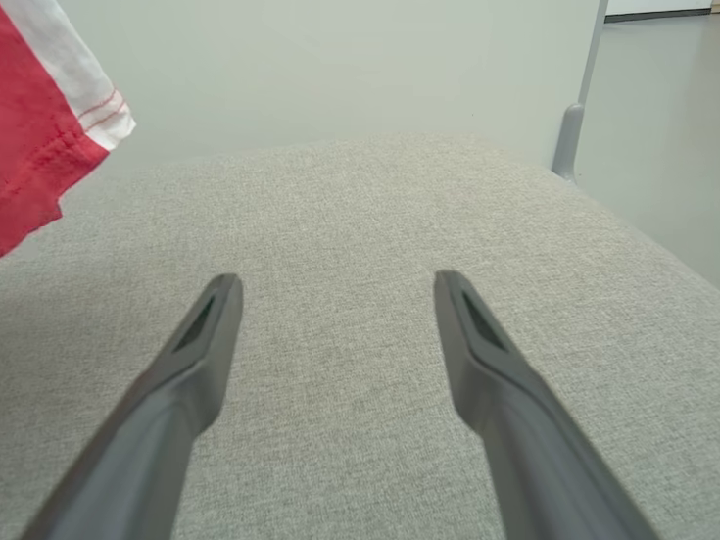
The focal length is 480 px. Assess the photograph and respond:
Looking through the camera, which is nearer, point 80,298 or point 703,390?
point 703,390

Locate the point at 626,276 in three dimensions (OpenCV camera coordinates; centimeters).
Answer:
(16.5, 0.4, 31.5)

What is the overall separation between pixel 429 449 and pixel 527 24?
33.72 inches

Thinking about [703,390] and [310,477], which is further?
[703,390]

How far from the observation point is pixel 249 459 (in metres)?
0.21

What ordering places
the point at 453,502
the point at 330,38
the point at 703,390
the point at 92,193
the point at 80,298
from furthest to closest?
the point at 330,38
the point at 92,193
the point at 80,298
the point at 703,390
the point at 453,502

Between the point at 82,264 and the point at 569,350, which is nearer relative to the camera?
the point at 569,350

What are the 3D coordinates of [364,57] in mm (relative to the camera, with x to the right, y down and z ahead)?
(9, -355, 798)

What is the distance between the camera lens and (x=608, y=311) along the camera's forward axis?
0.29 meters

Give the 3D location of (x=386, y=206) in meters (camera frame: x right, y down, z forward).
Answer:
(0.020, -0.048, 0.373)

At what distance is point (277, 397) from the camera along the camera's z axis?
23.0cm

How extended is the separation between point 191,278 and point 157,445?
24.1 cm

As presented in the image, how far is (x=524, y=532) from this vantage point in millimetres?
68

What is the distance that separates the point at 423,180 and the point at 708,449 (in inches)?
10.32

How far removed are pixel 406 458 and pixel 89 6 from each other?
2.422 ft

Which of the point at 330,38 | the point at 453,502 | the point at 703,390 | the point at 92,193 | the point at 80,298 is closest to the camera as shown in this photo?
the point at 453,502

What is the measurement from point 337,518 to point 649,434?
143mm

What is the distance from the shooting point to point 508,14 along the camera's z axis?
2.728 ft

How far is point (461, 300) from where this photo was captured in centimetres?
9.8

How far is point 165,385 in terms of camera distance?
7.6 cm

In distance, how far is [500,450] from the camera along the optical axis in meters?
0.08

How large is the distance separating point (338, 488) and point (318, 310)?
3.97 inches

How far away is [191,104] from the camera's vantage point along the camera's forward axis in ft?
2.47
